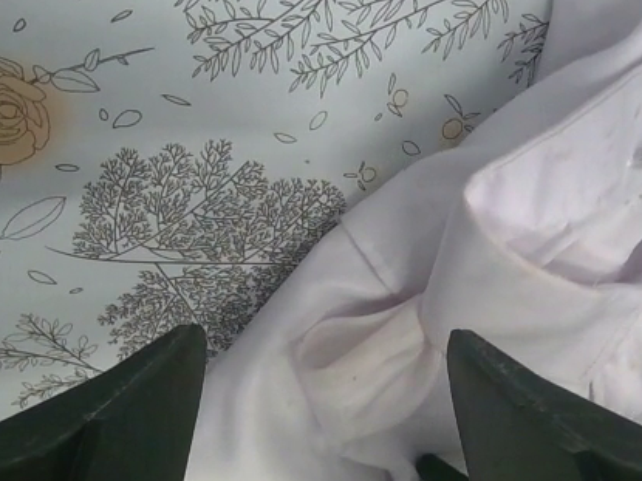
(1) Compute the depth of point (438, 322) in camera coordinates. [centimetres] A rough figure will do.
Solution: 19 cm
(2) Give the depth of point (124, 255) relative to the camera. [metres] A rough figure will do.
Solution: 0.20 m
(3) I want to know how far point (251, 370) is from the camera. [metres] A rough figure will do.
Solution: 0.21 m
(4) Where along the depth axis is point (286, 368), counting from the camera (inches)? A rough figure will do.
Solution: 9 in
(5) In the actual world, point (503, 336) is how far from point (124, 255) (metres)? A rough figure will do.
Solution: 0.13 m
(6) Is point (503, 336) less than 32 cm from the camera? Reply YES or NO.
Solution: YES
